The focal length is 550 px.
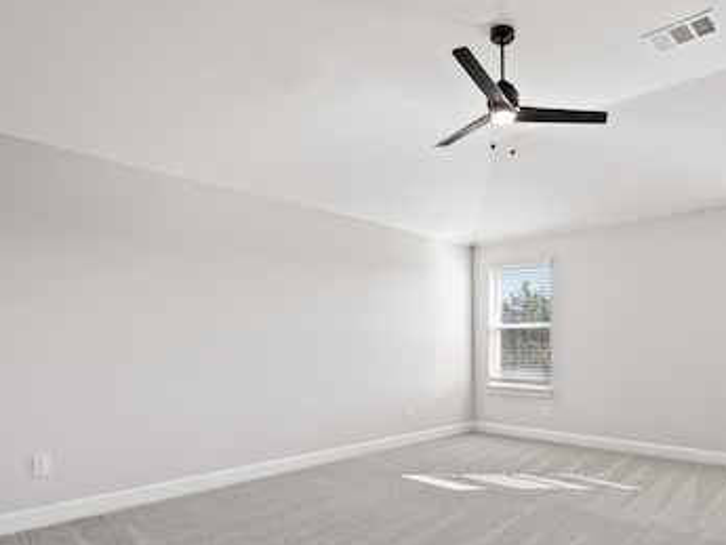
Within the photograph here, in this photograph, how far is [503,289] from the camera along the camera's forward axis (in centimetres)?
687

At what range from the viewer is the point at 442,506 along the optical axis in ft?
12.4

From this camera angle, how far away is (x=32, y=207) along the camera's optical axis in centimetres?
418

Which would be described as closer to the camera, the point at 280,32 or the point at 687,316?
the point at 280,32

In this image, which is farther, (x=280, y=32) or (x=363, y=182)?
(x=363, y=182)

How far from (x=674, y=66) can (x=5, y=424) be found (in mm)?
4913

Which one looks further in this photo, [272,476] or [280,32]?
[272,476]

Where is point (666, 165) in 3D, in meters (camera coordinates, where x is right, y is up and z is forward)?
(2.69, 0.95, 4.55)

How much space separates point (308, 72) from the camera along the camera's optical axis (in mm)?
4040

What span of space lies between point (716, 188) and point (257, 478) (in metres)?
4.84

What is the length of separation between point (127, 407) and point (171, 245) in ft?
4.22

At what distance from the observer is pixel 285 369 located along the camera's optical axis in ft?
17.1

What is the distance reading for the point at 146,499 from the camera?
169 inches

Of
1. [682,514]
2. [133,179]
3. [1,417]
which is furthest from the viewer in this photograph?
[133,179]

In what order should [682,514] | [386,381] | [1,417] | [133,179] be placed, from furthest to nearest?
[386,381]
[133,179]
[1,417]
[682,514]

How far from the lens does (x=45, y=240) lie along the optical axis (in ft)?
13.8

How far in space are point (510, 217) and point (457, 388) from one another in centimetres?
226

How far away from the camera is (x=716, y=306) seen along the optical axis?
467 cm

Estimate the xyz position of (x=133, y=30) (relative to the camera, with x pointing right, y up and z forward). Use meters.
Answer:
(-1.22, 1.32, 3.59)

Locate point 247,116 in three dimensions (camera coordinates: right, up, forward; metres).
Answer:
(-0.77, 1.10, 4.41)

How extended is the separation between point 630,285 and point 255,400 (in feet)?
12.8

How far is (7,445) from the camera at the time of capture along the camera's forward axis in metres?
3.86

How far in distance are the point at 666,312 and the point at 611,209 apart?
1.21 metres
